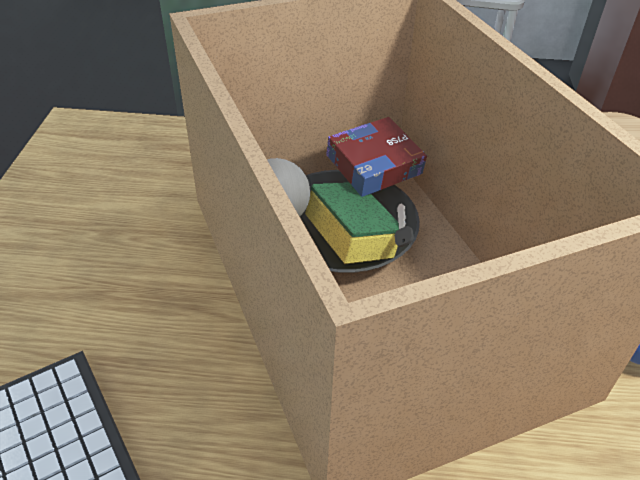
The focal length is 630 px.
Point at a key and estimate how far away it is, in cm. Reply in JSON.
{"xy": [403, 230], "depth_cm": 59.8}
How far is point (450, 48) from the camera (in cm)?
60.9
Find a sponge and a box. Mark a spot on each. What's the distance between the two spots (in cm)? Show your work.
Sponge: pixel (352, 222), depth ≈ 59.5 cm
Box: pixel (375, 156), depth ≈ 64.4 cm
Gap in the image plane ≈ 7.3 cm
Depth gap = 64.4 - 59.5 = 4.9 cm
Distance = sqrt(gap in the image plane^2 + depth gap^2) = sqrt(7.3^2 + 4.9^2) = 8.8 cm
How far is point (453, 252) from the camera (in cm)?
66.5
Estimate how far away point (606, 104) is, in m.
1.768
